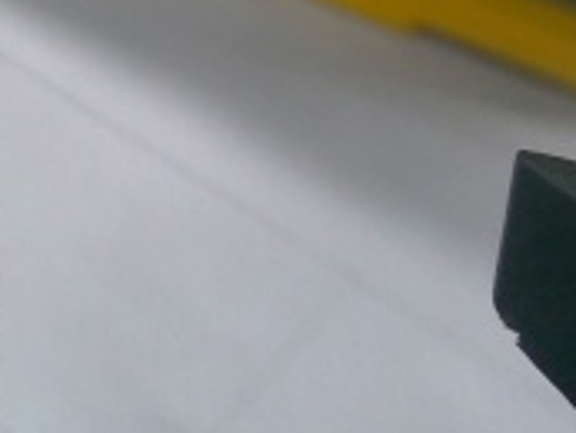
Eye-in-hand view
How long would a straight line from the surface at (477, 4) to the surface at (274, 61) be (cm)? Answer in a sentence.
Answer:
The surface at (477, 4) and the surface at (274, 61) are 7.0 cm apart.
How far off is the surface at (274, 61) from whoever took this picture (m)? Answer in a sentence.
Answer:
The surface at (274, 61) lies at roughly 0.263 m from the camera.
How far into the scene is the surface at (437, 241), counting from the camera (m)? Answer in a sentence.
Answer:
Along the camera's viewing axis, the surface at (437, 241) is 0.219 m out.
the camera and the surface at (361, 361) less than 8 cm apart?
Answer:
no
